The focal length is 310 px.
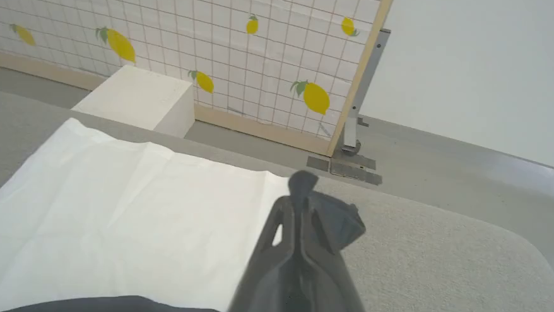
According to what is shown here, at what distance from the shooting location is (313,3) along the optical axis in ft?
2.304

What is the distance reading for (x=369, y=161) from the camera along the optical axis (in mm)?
992

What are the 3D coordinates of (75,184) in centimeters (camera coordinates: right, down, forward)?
(-23.8, 3.4, 36.7)

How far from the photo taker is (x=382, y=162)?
999 mm

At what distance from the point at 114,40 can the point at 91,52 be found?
106mm

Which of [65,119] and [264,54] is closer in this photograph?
[65,119]

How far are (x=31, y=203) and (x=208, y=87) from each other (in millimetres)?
636

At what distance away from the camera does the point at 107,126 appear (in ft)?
1.544

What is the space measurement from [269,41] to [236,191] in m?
0.506

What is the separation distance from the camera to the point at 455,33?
816 millimetres

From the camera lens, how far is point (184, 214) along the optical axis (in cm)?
36.0

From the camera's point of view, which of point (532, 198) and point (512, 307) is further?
point (532, 198)

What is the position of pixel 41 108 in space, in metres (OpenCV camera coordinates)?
(-0.348, -0.069, 0.463)

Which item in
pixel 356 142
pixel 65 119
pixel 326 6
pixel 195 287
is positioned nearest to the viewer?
pixel 195 287

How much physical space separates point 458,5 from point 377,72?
0.840ft

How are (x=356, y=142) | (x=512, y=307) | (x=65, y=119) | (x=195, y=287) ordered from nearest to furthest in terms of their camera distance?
(x=195, y=287) → (x=512, y=307) → (x=65, y=119) → (x=356, y=142)

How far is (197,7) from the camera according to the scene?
774mm

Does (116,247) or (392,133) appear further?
(392,133)

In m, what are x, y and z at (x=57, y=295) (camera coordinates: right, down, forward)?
(-0.202, 0.128, 0.276)

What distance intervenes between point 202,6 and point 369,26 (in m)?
0.396

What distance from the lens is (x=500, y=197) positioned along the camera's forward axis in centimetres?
96.3

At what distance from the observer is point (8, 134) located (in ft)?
1.358

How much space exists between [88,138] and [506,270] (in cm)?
58.9
